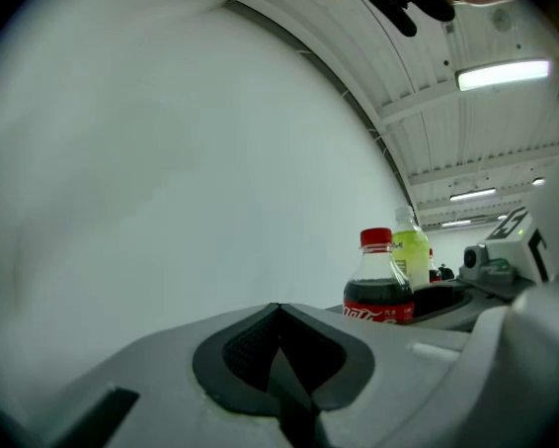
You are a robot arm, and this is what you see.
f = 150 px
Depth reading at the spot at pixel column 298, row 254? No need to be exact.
454 mm

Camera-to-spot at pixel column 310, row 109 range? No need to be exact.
685 mm

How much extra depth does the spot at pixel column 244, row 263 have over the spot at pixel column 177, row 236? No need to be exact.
80 mm

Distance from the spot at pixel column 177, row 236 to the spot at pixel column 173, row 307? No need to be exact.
138 mm

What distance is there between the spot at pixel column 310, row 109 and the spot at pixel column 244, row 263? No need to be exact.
827 mm

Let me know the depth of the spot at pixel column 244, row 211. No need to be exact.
362 mm

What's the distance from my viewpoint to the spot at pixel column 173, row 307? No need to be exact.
226 mm

